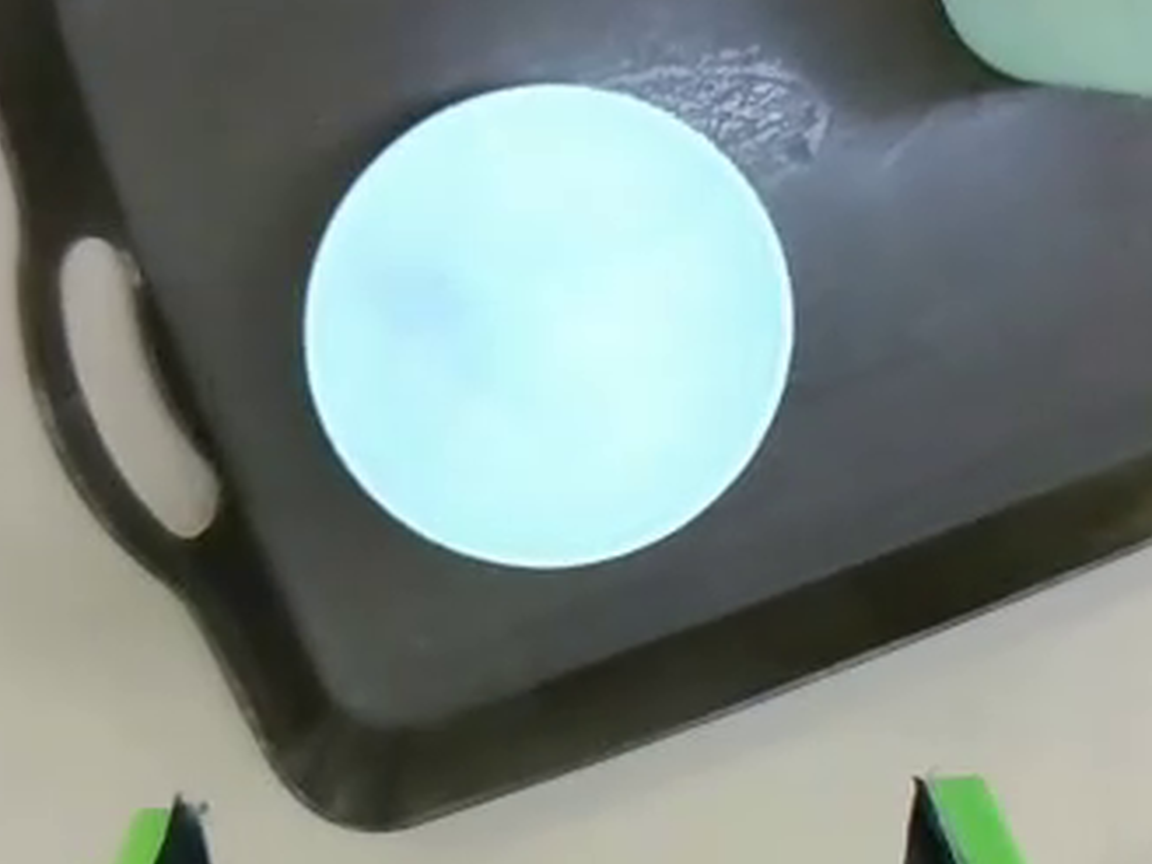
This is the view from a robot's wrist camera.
How wide must the gripper open to fit around the blue bowl at <551, 323>?
A. 234 mm
B. 115 mm
Answer:
B.
If I drew a straight line from the blue bowl at <551, 323> to the tray at <1097, 337>, how long would it be?
A. 272 mm
B. 182 mm
Answer:
B.
